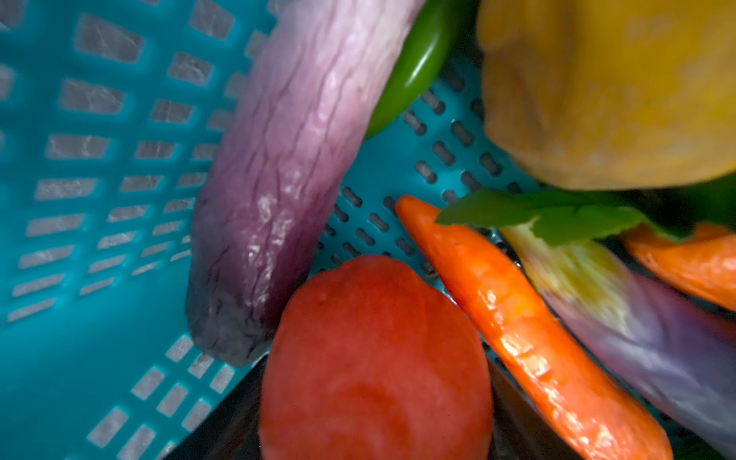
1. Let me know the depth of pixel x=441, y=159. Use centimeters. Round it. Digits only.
10
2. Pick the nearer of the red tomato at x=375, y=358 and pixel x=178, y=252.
red tomato at x=375, y=358
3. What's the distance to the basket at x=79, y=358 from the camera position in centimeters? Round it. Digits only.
8
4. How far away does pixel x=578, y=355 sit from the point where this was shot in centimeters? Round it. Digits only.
9
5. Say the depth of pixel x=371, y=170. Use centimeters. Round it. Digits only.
10
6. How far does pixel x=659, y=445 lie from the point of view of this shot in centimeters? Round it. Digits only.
9
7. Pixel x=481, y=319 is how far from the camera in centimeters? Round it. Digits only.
9
